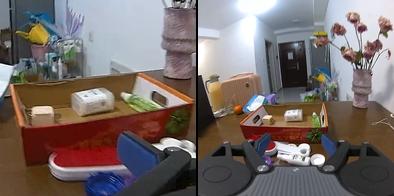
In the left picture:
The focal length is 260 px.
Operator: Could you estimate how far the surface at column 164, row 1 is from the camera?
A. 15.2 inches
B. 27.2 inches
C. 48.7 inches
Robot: C
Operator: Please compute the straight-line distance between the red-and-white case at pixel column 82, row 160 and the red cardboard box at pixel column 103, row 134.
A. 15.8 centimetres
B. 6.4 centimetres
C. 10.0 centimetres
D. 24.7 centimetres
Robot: B
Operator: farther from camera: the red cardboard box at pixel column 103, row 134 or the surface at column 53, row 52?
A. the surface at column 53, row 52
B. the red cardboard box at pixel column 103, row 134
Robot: A
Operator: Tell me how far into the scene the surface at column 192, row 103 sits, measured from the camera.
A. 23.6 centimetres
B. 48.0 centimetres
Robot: B
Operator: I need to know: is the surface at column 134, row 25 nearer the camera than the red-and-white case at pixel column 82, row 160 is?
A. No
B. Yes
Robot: A
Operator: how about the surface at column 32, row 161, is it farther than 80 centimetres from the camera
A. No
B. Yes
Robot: A
